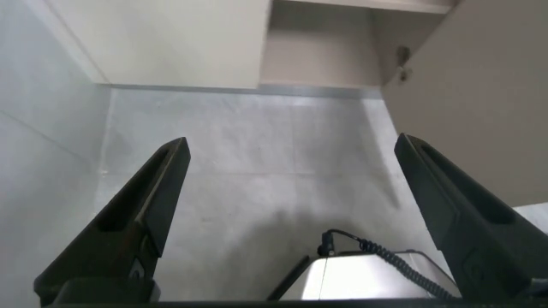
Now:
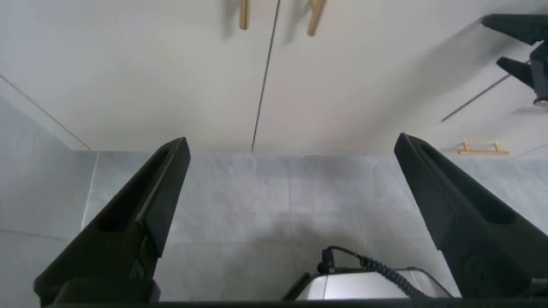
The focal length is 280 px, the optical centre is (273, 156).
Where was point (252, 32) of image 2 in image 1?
out of view
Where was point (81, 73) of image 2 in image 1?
out of view
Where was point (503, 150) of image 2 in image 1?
hidden
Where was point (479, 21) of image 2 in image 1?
out of view
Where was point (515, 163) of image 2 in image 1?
hidden
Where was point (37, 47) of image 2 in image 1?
out of view
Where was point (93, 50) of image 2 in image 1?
out of view
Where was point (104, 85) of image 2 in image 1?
out of view
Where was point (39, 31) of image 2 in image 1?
out of view
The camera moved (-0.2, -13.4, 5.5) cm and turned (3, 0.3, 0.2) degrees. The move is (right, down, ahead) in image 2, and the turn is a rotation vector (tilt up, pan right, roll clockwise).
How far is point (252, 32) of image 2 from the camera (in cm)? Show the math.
Match in image 1: out of view, so can't triangulate
Depth by eye ≈ 32.9 cm
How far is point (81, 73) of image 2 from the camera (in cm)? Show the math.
Match in image 1: out of view, so can't triangulate
Depth by eye ≈ 37.5 cm
